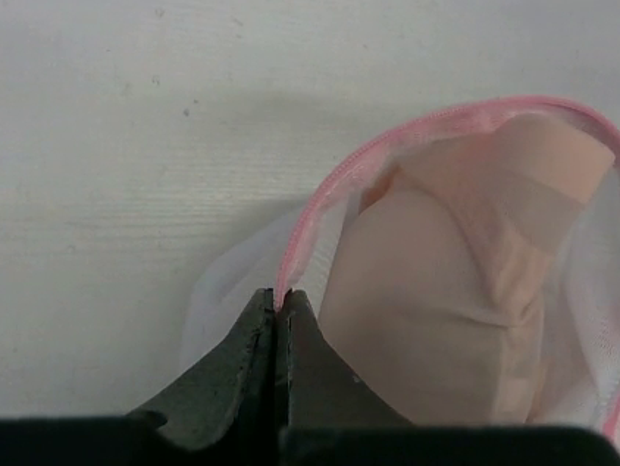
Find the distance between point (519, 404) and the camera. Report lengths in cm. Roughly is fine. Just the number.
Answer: 20
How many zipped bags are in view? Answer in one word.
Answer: One
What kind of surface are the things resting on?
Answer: A plain whitish surface
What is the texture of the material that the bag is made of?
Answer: It is a thin, see-through mesh.
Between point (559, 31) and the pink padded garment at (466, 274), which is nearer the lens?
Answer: pink padded garment at (466, 274)
